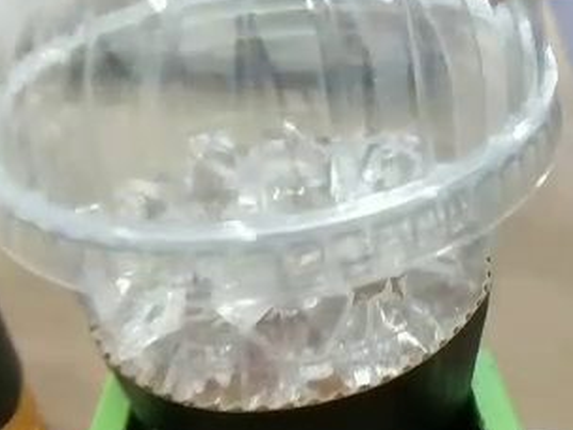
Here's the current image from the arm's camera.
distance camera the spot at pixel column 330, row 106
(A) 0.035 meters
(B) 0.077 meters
B
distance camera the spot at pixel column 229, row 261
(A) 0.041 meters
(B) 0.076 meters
B
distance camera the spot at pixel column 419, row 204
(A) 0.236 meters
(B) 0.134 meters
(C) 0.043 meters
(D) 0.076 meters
D
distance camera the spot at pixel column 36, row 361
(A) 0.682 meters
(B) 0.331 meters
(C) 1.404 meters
B
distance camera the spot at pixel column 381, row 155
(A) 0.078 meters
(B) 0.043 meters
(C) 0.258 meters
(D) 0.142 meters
A
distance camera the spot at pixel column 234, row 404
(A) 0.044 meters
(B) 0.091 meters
B
